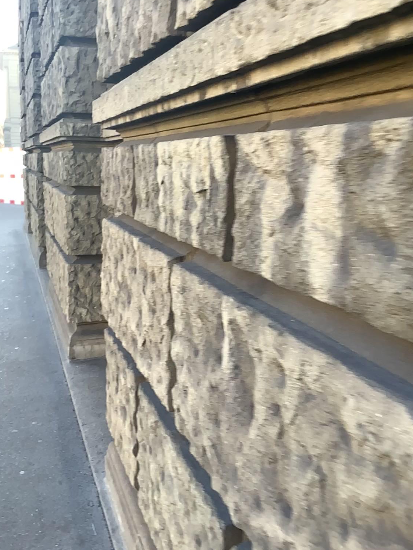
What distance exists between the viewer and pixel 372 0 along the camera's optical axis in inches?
24.4

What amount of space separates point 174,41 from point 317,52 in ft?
2.11

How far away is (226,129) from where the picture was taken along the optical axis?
1.19 meters

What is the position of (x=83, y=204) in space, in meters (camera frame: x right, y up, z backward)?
(-0.89, 0.51, -4.21)

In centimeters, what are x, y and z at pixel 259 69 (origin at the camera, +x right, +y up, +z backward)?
(9, 34, -97)

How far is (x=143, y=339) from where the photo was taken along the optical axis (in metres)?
1.87

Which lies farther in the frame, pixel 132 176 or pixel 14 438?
pixel 14 438

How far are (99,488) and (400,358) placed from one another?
2306 mm

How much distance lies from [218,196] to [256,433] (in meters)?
0.46

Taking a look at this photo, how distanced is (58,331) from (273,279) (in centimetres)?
427

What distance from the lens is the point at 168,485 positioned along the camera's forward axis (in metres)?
1.62

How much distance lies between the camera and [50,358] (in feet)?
14.6

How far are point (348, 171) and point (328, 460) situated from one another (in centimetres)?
38

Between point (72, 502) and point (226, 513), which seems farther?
point (72, 502)

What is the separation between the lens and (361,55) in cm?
78

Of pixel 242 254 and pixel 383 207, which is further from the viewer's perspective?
pixel 242 254

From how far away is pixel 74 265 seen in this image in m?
4.38

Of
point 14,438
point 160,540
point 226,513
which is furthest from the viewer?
point 14,438

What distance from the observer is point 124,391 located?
7.27 ft

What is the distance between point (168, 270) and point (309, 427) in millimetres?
775

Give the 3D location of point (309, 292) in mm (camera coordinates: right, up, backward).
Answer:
(149, -25, -857)

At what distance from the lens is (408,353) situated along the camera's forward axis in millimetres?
766

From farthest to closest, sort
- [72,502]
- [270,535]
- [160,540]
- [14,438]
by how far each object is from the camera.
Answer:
[14,438], [72,502], [160,540], [270,535]
